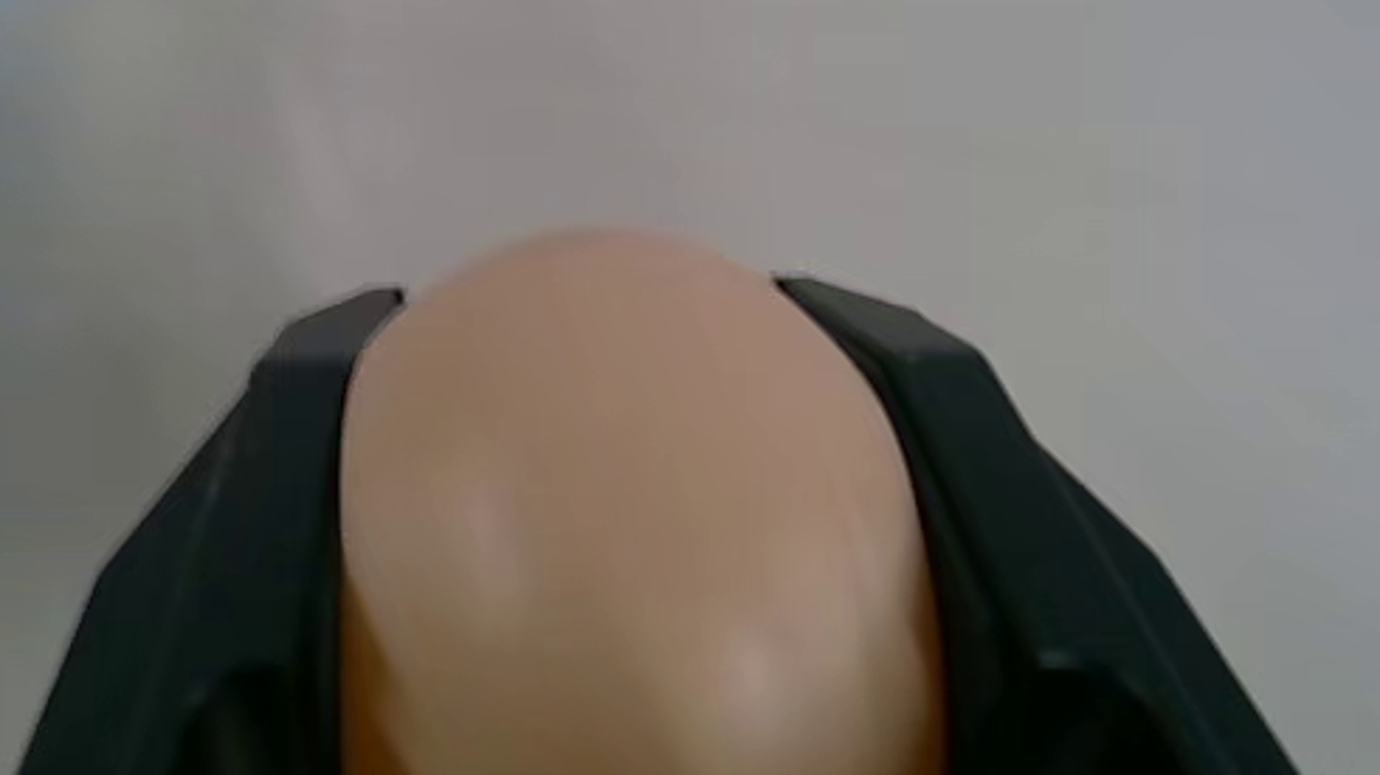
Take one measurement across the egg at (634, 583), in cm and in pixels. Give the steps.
Physical span: about 3.3 cm
Opposite edges: (345, 583), (927, 583)
Span in the image = 927 - 345 = 582 px
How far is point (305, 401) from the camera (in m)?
0.070
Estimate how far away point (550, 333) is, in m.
0.070
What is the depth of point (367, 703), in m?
0.061
